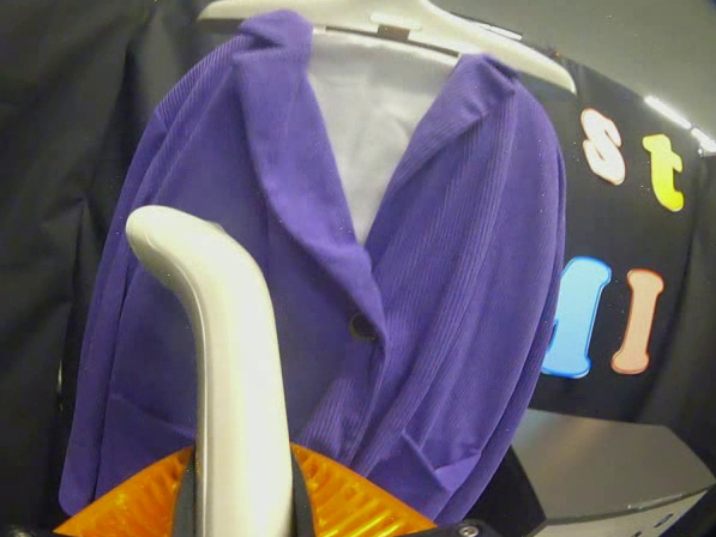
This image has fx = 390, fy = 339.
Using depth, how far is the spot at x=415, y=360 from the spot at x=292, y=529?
18 cm.

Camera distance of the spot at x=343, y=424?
24 cm.

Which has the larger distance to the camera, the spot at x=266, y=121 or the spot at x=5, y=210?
The spot at x=5, y=210.

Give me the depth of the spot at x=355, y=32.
29 cm.

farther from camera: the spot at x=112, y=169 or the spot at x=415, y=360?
The spot at x=112, y=169.

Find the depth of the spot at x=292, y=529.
8 cm.

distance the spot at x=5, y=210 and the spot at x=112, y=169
29 cm.

